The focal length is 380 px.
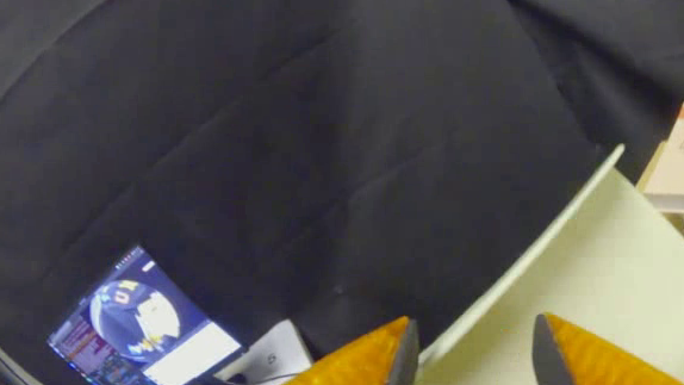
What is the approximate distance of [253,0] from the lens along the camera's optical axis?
0.73 metres

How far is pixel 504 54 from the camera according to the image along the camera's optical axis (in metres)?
0.80

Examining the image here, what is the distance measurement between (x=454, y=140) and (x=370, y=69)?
0.869 ft

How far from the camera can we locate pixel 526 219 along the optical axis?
88.9 cm

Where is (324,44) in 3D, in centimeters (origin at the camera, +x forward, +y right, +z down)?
(77.2, -5.5, -35.5)

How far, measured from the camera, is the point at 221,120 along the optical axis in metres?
0.78

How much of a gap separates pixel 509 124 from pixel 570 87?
0.707ft

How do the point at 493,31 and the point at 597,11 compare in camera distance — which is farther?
the point at 493,31

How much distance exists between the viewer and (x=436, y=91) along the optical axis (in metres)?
0.81

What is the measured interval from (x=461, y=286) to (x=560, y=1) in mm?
838

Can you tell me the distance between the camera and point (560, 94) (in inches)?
33.24

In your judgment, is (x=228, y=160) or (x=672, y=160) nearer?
(x=672, y=160)

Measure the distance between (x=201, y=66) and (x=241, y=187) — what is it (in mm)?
304

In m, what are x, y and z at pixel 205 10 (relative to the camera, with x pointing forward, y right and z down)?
(0.720, -0.340, -0.430)

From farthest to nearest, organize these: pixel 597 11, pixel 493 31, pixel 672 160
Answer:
pixel 493 31 > pixel 597 11 > pixel 672 160

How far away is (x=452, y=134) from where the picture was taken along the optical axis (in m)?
0.83

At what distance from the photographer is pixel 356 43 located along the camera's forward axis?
0.78 m

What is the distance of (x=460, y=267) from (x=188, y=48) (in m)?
0.86

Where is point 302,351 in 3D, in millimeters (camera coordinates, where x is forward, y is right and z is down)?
(773, -114, 390)

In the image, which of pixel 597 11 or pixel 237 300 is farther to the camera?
pixel 237 300

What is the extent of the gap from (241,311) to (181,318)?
0.23 metres

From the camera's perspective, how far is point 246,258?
2.725 feet

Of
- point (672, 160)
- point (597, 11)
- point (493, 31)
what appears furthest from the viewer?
point (493, 31)
